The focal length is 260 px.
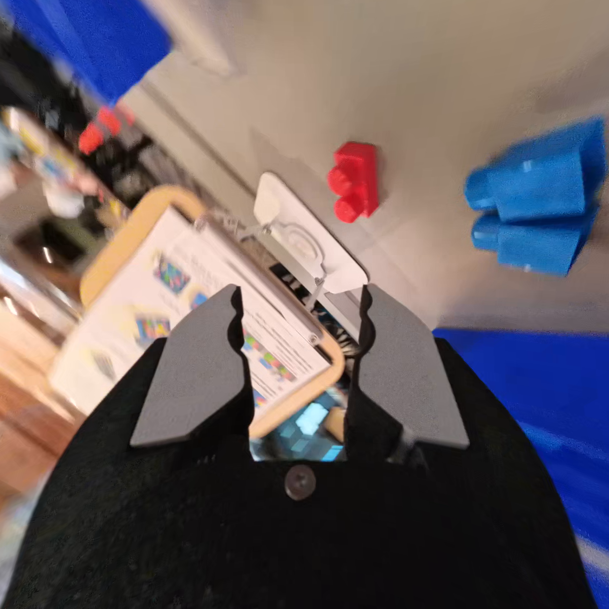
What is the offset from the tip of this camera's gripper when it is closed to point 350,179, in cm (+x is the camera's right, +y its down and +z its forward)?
(4.0, -9.7, 7.5)

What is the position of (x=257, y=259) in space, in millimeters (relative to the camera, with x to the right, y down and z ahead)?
(-59, -57, 325)

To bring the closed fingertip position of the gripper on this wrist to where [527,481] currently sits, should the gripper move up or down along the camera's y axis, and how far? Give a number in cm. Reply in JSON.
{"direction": "down", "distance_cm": 4.6}

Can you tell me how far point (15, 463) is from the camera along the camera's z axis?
252.4 cm

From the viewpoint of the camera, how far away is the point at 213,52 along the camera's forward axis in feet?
0.369

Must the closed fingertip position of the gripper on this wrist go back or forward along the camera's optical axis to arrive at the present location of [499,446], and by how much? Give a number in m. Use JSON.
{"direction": "back", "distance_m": 0.085}

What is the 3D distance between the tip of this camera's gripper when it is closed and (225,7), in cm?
25.5

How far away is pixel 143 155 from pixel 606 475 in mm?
4642

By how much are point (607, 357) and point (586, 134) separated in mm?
161

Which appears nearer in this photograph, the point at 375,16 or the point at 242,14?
the point at 375,16

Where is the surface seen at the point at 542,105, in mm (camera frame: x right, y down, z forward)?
(125, -104, 134)

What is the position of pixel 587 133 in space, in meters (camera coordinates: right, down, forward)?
(0.131, -0.080, 0.119)

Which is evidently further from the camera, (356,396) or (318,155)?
(318,155)

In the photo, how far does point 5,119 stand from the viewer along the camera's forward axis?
1945mm

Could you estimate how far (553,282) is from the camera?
0.200 meters

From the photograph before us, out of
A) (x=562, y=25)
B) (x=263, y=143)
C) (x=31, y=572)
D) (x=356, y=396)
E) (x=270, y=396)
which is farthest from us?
(x=270, y=396)

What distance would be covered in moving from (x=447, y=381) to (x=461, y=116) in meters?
0.175

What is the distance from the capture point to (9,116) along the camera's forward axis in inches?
75.55

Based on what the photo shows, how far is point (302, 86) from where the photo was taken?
221mm

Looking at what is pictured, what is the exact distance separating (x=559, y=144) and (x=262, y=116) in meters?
0.266

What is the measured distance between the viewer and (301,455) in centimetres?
402.2

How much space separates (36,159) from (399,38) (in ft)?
9.706

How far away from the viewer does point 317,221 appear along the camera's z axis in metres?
0.364

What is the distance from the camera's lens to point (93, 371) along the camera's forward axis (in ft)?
1.323

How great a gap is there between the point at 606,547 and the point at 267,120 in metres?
0.548

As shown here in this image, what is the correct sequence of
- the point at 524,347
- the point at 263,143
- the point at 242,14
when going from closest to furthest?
the point at 242,14
the point at 524,347
the point at 263,143

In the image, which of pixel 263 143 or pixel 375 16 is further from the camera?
pixel 263 143
